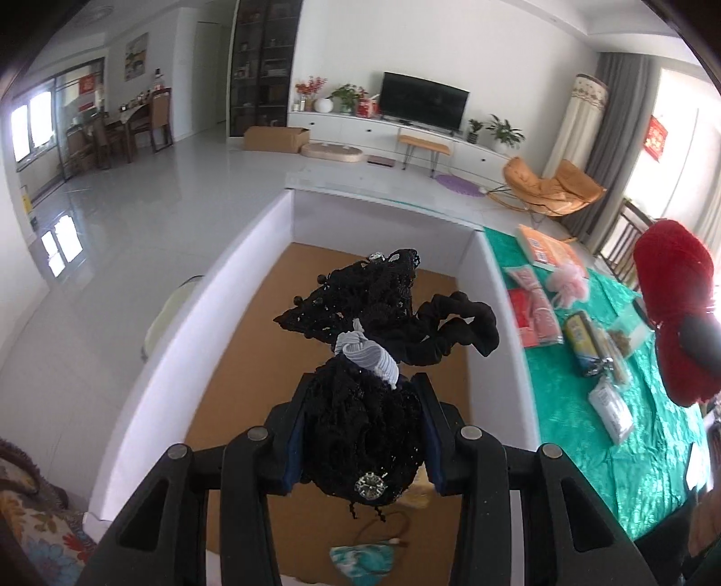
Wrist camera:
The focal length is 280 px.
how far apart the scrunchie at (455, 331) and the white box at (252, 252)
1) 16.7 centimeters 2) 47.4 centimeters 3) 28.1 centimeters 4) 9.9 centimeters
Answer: 3
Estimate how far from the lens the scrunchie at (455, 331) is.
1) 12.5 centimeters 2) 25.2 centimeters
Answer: 1
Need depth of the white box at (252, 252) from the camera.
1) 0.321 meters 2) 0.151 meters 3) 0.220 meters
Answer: 1
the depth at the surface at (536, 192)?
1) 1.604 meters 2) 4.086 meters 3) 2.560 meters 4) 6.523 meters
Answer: 1
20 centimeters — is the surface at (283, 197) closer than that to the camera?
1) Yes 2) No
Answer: 2
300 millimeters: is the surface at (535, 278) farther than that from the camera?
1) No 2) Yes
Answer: 2
